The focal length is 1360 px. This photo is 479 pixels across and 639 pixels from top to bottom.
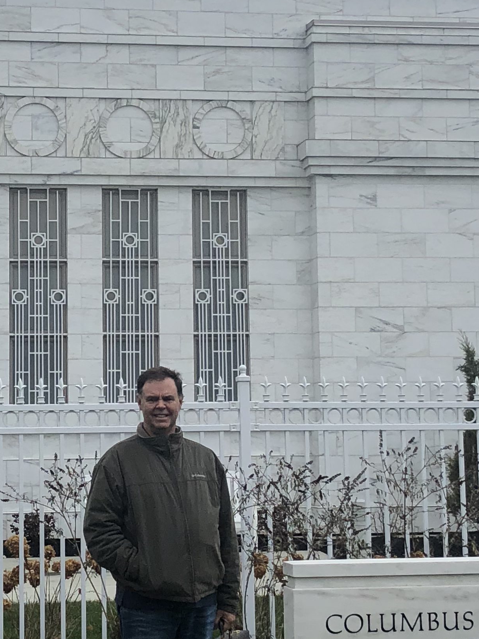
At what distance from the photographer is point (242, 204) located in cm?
1824

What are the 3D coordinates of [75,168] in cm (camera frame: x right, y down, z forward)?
(-213, -195, 1753)

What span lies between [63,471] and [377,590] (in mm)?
5315

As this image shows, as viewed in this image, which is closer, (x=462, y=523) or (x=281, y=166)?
(x=462, y=523)

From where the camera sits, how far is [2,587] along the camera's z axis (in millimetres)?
9858

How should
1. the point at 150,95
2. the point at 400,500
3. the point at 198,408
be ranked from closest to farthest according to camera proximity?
1. the point at 198,408
2. the point at 400,500
3. the point at 150,95

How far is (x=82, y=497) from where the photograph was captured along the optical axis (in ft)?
37.3

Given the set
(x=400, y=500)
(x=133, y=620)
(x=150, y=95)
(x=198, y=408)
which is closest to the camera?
(x=133, y=620)

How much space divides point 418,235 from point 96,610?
303 inches

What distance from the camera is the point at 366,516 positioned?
1147 cm

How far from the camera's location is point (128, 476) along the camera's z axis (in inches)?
246

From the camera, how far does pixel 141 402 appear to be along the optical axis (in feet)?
21.0

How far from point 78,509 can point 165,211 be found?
277 inches

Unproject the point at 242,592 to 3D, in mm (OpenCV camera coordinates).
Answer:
(13, 1837, 9277)

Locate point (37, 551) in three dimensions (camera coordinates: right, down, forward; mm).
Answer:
(-2138, 2445, 14353)

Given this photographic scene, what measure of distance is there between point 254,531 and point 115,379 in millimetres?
7087

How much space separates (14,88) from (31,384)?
3.86 metres

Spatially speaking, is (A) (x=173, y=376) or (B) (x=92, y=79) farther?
(B) (x=92, y=79)

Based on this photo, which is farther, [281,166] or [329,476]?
[281,166]

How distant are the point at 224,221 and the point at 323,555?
25.4 feet

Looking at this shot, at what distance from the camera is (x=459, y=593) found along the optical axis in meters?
8.00

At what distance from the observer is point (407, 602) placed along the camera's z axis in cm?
791

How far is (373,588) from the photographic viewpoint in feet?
25.9
